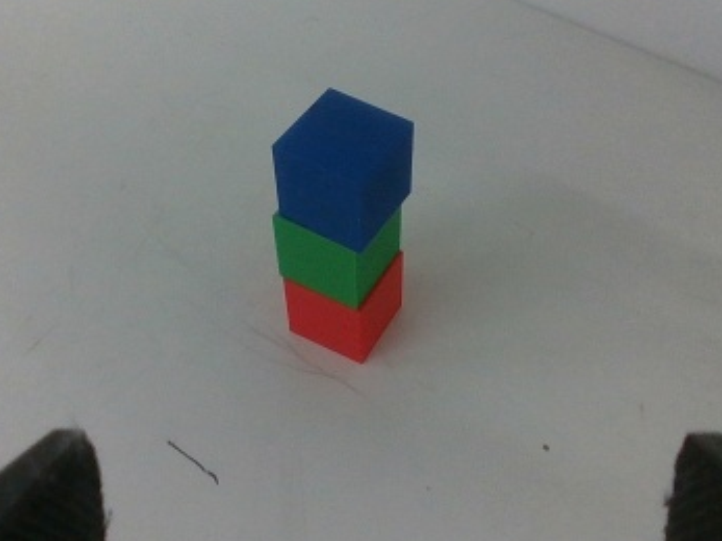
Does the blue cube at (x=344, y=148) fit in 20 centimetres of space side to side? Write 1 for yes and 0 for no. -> 1
